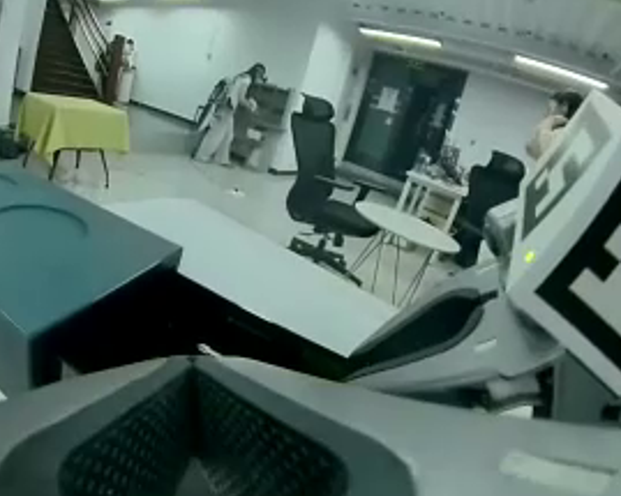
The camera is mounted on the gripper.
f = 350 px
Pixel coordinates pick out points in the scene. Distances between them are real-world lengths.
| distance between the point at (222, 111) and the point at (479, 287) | 4.70 m |
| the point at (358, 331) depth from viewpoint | 0.41 m |
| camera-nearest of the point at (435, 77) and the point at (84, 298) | the point at (84, 298) |
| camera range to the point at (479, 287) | 0.20 m |
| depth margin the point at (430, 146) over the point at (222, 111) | 1.27 m |
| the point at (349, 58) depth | 5.37 m |
